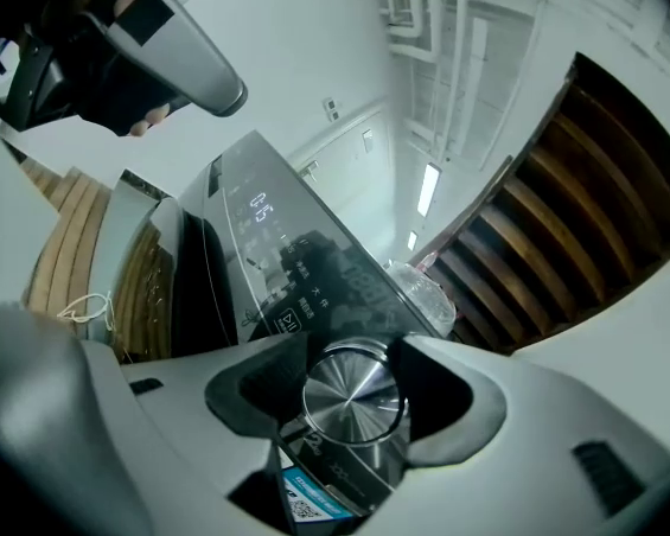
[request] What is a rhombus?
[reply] A rhombus is a four-sided flat shape whose sides are all the same length.
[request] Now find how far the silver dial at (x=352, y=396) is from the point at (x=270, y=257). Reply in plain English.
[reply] They're about 0.4 feet apart.
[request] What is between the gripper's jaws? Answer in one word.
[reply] Knob
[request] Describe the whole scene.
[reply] A wide-angle wrist view shows a pale gripper reaching around part of a glossy black appliance panel with a lit display and white markings. Brown wooden slats curve along the right side, and more wooden pieces are at the left. White walls, a ceiling with pipes and bright lights are in the background.
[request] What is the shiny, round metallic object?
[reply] A control knob
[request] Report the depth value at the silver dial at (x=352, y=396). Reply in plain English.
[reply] Around 0.3 feet.
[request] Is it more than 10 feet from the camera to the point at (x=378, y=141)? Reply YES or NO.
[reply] NO
